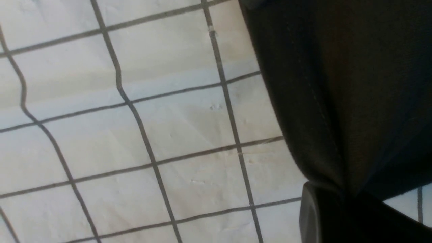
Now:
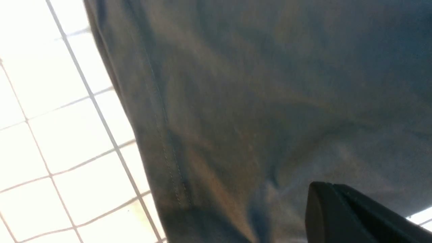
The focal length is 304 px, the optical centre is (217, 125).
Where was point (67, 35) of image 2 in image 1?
out of view
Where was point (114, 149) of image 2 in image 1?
out of view
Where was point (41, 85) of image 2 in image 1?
out of view
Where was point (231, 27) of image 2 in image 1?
out of view
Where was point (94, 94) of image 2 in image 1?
out of view
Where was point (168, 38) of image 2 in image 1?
out of view
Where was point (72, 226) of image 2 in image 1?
out of view
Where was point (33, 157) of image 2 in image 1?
out of view
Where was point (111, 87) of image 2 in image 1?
out of view
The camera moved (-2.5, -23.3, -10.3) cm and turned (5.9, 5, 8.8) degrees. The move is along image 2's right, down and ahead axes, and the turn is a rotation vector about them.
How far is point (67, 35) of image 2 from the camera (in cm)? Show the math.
Match in image 1: out of view, so can't triangulate
Depth ≈ 18.1 cm
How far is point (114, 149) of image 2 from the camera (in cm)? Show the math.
Match in image 1: out of view, so can't triangulate
Depth ≈ 20.0 cm
